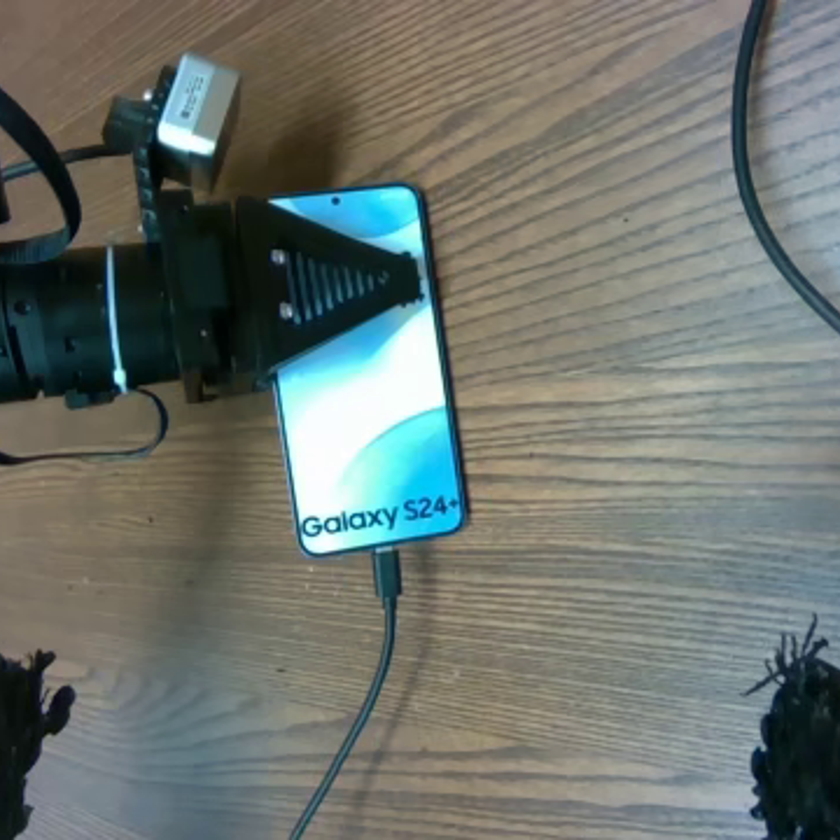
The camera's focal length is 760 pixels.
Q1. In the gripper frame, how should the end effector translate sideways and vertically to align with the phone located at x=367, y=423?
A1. Go 2.1 cm to the left and 7.5 cm down.

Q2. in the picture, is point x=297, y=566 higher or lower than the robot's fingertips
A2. In the picture, point x=297, y=566 appears higher than the robot's fingertips.

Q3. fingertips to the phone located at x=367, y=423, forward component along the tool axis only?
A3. Roughly 24.1 cm ahead of the tips.

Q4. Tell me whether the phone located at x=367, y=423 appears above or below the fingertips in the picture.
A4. In the picture, the phone located at x=367, y=423 is above the fingertips.

